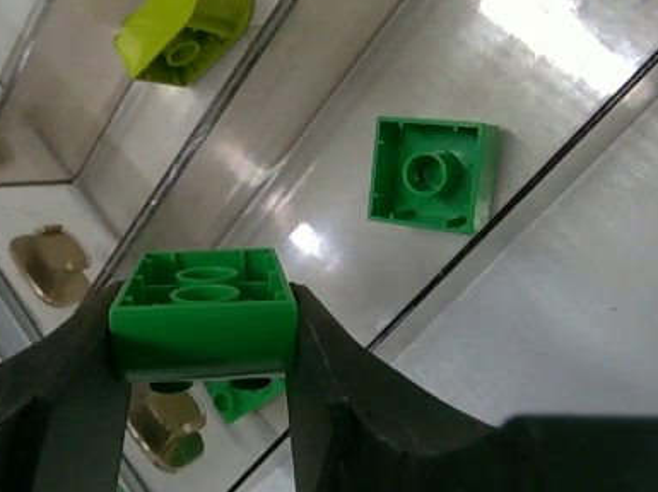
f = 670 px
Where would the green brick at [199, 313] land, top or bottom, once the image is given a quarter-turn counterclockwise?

bottom

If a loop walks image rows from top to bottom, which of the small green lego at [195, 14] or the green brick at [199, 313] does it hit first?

the small green lego

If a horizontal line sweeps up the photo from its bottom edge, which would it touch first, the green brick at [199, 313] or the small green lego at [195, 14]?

the green brick

